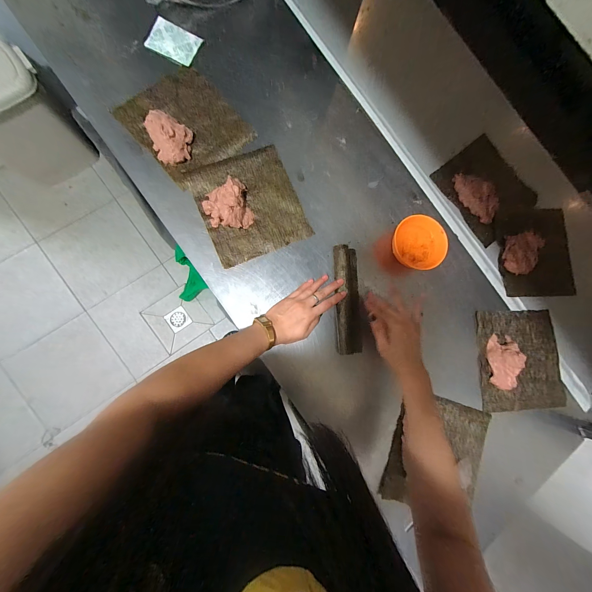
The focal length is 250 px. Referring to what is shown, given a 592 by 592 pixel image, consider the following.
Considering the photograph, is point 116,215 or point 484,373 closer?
point 484,373

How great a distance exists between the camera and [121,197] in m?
1.212

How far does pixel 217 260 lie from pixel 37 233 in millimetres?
1240

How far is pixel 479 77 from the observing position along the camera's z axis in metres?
0.569

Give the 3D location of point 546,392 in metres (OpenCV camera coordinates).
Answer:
(0.519, 0.200, 0.521)

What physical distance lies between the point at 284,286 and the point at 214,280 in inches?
5.12

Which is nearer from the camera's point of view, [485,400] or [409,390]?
[409,390]

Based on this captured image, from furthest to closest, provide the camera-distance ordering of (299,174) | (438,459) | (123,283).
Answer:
(123,283), (299,174), (438,459)

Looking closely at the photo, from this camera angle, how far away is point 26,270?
110.6cm

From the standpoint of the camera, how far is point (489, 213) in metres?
0.543

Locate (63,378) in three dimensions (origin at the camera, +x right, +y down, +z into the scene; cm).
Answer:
(-111.5, 39.3, 120.8)

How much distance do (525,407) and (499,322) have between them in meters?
0.177

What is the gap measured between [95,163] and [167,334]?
33.81 inches

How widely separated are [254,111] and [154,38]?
0.226m

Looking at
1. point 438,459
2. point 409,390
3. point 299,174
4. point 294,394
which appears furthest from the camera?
point 299,174

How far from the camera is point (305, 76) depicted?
53.1 cm

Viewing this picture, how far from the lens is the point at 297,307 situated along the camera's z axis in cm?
44.3

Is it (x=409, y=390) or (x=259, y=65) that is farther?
(x=259, y=65)

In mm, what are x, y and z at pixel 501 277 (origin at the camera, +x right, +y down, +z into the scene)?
(444, -40, 546)

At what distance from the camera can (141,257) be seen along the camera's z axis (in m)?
1.228

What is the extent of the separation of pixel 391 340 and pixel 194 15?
735 mm

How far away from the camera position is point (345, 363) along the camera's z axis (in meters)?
0.480

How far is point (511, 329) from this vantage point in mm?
533
